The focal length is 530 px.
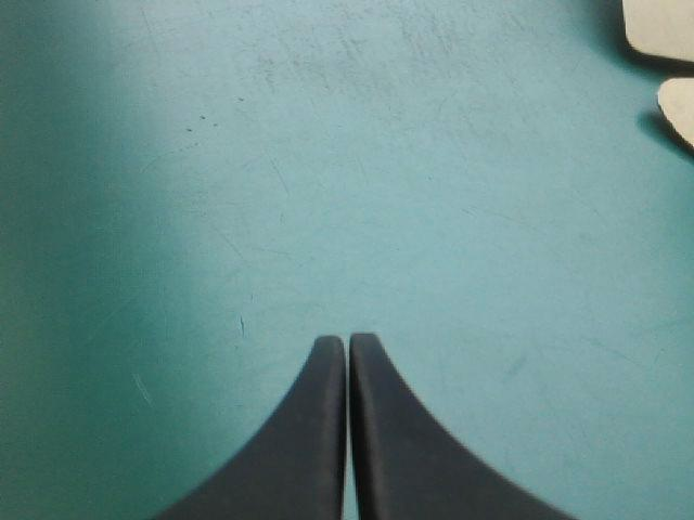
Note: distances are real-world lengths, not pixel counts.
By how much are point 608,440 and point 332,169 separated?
21.3cm

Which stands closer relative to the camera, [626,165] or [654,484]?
[654,484]

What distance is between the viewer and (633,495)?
258mm

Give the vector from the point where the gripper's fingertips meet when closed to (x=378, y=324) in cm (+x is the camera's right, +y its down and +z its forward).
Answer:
(1.8, 1.8, 17.0)

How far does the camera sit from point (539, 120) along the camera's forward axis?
384 millimetres

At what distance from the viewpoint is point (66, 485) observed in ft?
0.776

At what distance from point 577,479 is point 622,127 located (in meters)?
0.251

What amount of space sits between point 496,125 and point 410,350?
18.2cm

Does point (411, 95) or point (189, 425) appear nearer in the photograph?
point (189, 425)

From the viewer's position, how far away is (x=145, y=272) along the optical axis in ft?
0.960

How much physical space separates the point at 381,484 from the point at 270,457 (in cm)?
1.6

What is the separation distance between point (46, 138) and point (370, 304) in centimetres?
22.4

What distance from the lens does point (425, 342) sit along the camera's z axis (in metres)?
0.287

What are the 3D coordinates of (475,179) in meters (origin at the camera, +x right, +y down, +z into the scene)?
(0.087, -0.035, 0.350)

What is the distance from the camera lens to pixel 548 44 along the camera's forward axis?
0.430 m

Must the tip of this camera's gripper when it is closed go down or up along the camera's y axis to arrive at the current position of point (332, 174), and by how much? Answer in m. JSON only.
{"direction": "up", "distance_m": 0.069}

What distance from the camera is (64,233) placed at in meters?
0.300

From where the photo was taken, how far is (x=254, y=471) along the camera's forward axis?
68 mm

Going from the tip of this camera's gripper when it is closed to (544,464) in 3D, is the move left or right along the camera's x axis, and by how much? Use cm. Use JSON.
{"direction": "right", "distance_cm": 9.6}

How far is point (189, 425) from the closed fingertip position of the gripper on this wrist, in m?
0.164

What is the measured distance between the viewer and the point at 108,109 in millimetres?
350

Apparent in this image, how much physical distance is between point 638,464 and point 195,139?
30.6 centimetres

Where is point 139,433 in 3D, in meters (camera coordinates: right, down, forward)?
(-0.094, 0.093, 0.250)

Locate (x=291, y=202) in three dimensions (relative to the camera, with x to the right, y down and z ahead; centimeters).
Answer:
(-3.1, -1.9, 32.6)

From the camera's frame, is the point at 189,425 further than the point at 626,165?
No
